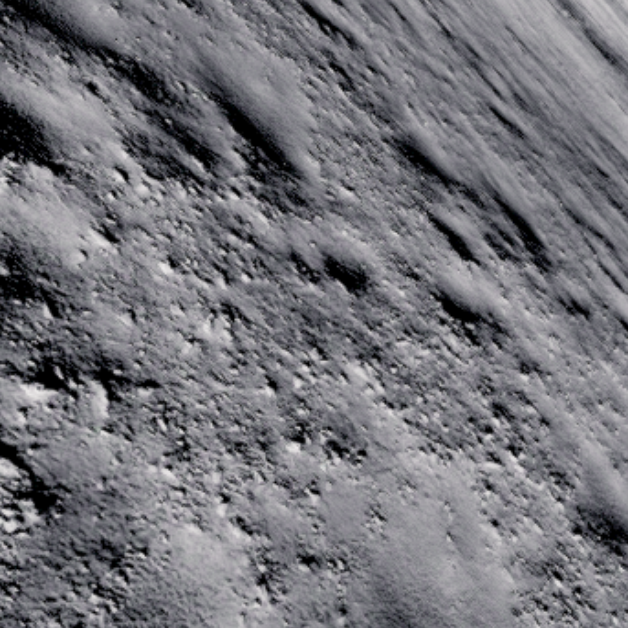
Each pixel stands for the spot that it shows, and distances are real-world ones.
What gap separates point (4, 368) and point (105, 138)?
1.70 metres

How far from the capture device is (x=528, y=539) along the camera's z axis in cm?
403

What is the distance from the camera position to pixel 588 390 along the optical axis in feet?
19.5

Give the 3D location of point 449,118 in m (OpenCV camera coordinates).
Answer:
(1.90, -2.72, 7.93)

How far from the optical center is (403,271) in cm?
496

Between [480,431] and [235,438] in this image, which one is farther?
[480,431]

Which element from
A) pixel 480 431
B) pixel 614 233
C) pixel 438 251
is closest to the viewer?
pixel 480 431

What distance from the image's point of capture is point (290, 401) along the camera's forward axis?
340cm

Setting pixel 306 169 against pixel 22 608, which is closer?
pixel 22 608

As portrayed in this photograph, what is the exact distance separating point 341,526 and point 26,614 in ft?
5.04

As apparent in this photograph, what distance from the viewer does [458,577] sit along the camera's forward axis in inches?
136

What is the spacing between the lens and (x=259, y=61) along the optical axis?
5.41 m

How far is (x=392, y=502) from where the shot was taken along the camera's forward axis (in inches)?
136

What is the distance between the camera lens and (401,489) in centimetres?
356

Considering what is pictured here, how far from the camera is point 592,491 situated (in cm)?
490

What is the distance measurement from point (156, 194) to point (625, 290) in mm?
7661

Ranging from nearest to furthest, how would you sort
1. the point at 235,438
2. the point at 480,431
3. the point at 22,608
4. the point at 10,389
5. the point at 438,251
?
the point at 22,608 < the point at 10,389 < the point at 235,438 < the point at 480,431 < the point at 438,251

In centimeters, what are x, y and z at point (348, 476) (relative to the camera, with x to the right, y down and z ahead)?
(21, 93, 336)

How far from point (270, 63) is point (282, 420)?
3.72 m

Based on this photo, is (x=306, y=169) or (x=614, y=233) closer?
(x=306, y=169)

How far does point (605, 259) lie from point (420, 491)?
6868 millimetres

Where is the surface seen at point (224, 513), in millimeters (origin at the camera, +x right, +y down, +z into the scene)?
(-404, 921, 2771)

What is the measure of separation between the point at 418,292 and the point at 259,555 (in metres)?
2.78
